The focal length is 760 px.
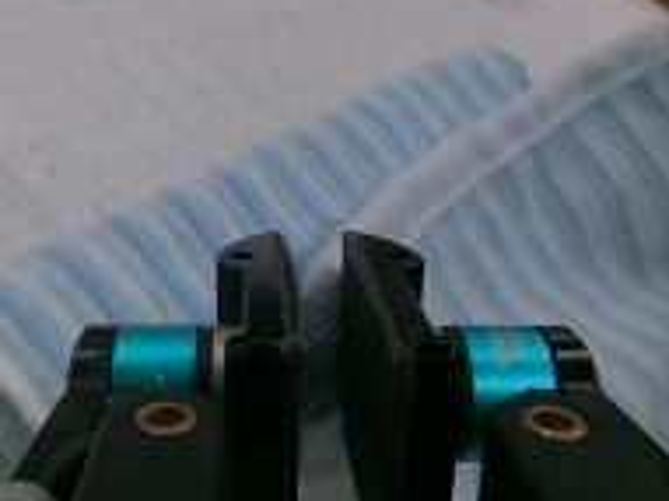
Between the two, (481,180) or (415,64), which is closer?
(481,180)

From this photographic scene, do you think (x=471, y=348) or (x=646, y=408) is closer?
(x=471, y=348)

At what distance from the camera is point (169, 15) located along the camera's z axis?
0.889 ft

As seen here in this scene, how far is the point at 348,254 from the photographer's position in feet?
0.351

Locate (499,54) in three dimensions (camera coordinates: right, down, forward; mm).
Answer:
(70, -85, 342)

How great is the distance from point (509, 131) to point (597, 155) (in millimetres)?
36

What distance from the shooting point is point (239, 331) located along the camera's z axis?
0.274 ft

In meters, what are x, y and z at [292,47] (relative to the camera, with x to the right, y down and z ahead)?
(-0.017, -0.078, 0.293)

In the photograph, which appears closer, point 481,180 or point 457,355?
point 457,355

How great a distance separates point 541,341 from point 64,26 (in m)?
0.207

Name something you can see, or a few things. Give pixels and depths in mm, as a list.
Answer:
- towel (618,194): 242 mm

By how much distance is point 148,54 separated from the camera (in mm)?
248

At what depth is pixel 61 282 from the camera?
0.161 m

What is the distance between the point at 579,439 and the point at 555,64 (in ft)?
1.153

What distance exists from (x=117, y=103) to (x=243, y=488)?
0.170 m

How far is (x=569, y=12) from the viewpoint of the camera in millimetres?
459

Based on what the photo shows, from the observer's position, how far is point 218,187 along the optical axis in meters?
0.209

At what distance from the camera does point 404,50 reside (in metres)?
0.333
